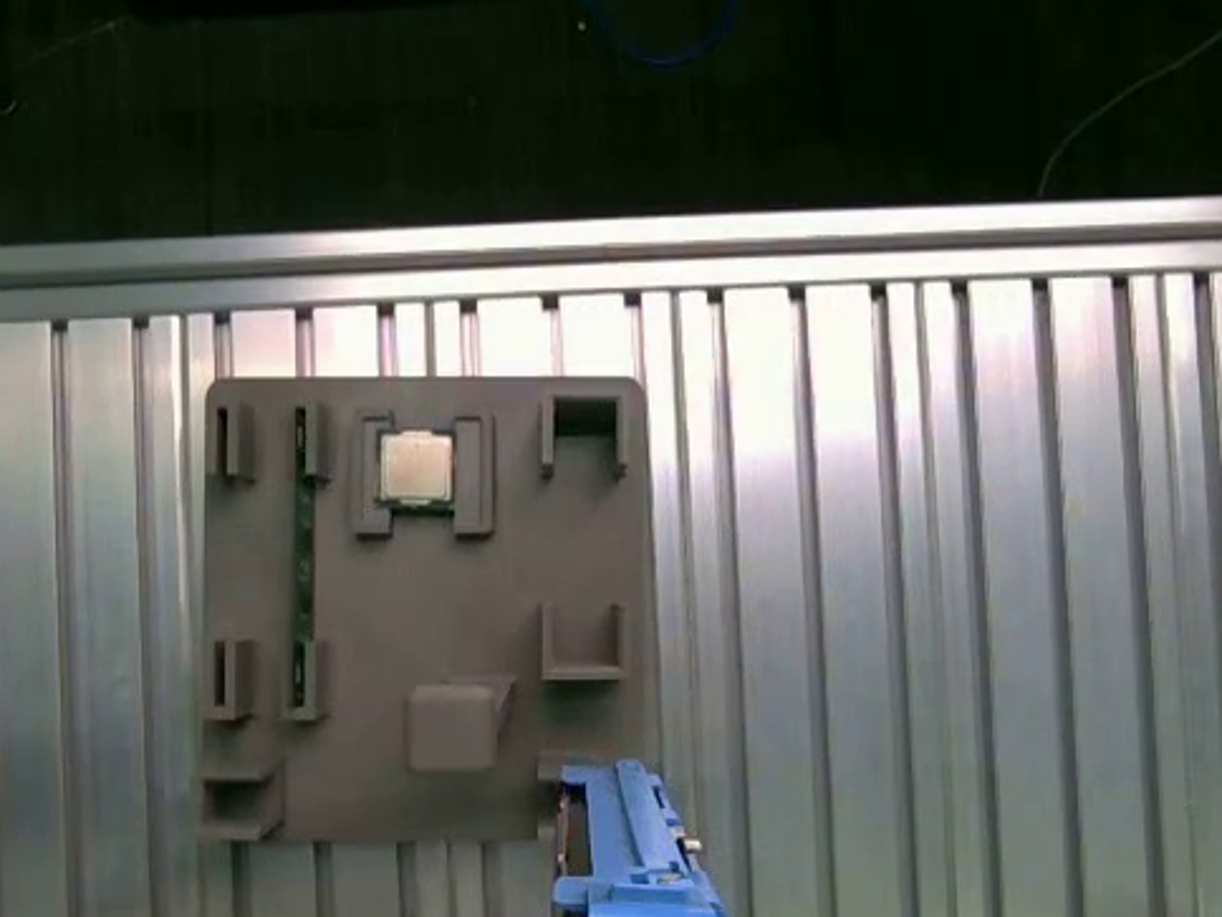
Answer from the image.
[request] Someone sees this photo reflected in a mirror. Which half, right or left, should they look at to find the chip at pixel (420, 468)?
[reply] right
[request] Measuring sideways from the chip at pixel (420, 468), which edge of the frame, left or right, could a ruler reach only in the longest distance?
[reply] right
